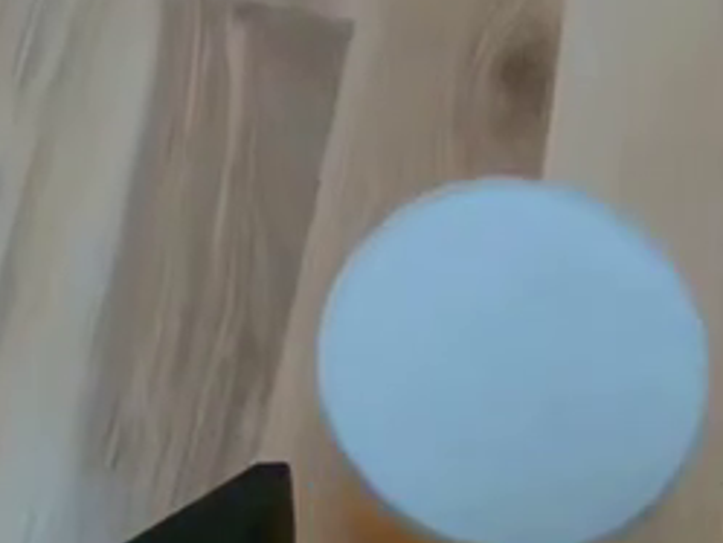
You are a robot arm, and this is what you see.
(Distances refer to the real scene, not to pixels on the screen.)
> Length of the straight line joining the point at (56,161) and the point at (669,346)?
5.1 in
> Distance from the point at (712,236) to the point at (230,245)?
3.9 in
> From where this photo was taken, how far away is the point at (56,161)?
7.6 in
